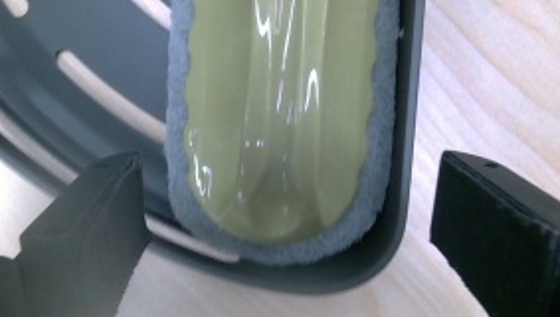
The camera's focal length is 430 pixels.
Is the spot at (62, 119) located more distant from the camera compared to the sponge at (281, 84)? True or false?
True.

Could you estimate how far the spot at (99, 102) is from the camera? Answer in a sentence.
The spot at (99, 102) sits about 171 millimetres away.

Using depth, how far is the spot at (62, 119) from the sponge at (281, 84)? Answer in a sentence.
It's about 98 millimetres.

